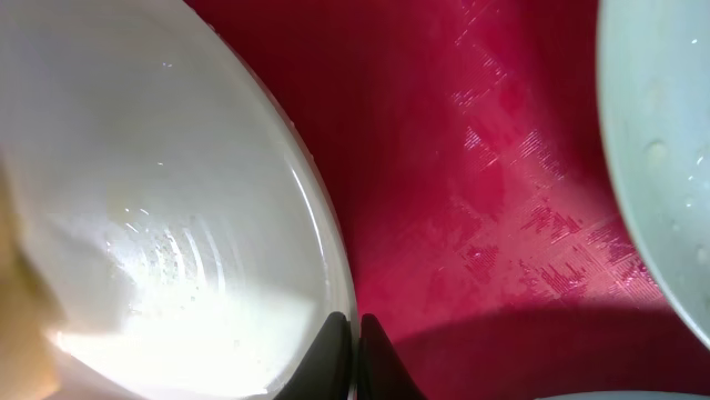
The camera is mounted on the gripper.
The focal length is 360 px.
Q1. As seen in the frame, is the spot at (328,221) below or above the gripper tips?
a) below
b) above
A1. b)

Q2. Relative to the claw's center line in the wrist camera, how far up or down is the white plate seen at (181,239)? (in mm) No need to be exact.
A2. 13mm up.

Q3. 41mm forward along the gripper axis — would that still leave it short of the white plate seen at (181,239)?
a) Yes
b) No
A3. b)

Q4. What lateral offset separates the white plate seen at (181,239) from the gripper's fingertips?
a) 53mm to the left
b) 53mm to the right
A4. a)

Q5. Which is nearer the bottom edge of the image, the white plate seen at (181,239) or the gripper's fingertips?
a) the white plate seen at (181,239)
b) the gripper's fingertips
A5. b)

